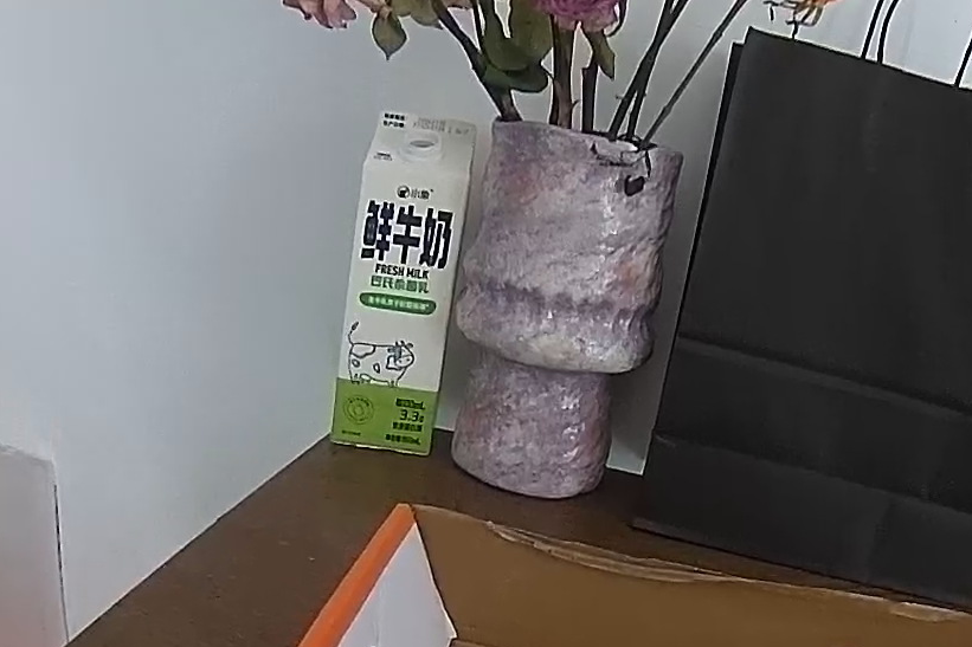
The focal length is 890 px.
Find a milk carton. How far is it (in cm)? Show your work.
Position in the image: (407, 239)
Edge pixels: (377, 447), (424, 119)
Apparent span = √((424 − 377)² + (447 − 119)²) = 331 px
Physical span ≈ 23.2 cm
Depth = focal length × physical span ÷ apparent span = 890 × 23.2 ÷ 331 = 62.4 cm
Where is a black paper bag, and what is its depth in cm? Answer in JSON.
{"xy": [900, 234], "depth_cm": 50.6}
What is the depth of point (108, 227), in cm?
73.3
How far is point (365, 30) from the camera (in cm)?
63.2
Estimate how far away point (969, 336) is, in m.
0.51
